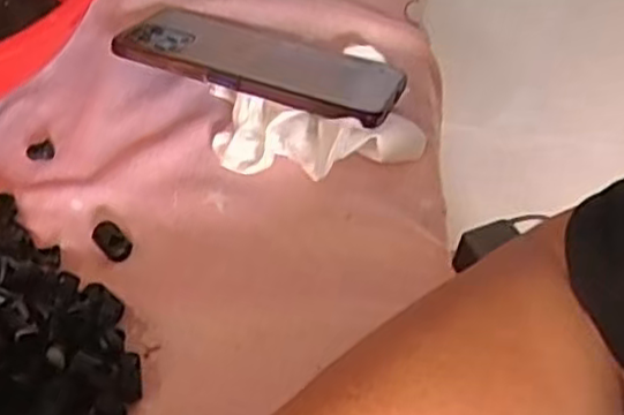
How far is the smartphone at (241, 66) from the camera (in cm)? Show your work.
Opposite edges: (130, 26), (396, 101)
Physical size across the view ≈ 16.7 cm
Size in the image = √((396 − 130)² + (101 − 26)²) = 276 px
Focal length ≈ 810 px
Distance from the camera = focal length × physical size / size in the image = 810 × 16.7 / 276 = 49.0 cm
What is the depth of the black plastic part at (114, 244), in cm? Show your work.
Opposite edges: (97, 224), (127, 259)
Physical size across the view ≈ 2.2 cm
Size in the image = √((127 − 97)² + (259 − 224)²) = 46 px
Distance from the camera = focal length × physical size / size in the image = 810 × 2.2 / 46 = 38.7 cm
